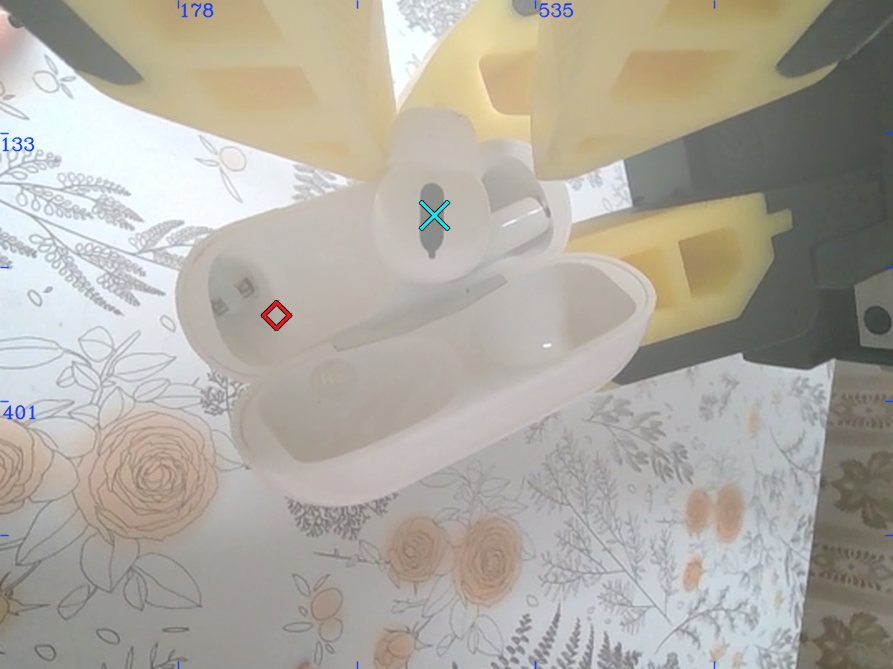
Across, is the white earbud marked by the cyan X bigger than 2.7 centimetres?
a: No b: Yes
a
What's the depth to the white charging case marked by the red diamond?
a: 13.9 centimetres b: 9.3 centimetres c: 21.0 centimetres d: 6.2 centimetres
b
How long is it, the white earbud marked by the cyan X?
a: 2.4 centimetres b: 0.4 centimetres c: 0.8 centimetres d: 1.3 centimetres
a
